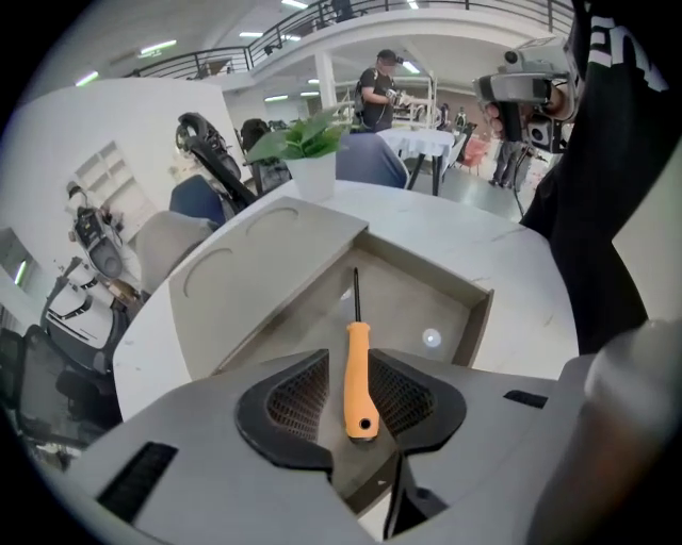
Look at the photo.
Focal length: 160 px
1. How far is pixel <323, 339> from me, looking through this camera in mm? A rough figure will do.
~155 mm
2. Where along the depth axis is pixel <335, 193>, counting from the camera in mm? A rough figure will do.
~359 mm
3. Quick sanity check: pixel <335, 387> more than 68 mm out from the camera? True or false?
true
4. How far into the scene is pixel <262, 211>, counting from the camera in mm? A rough figure will do.
~239 mm
5. Quick one: depth of pixel <293, 378> in mm? A rough figure will do.
~68 mm
6. Please determine whether pixel <443, 151> is closer to the camera than pixel <306, 143>. True or false?
false
7. How far from pixel <306, 143> is pixel <443, 151> in mm? A rough figure will do.
~1196 mm
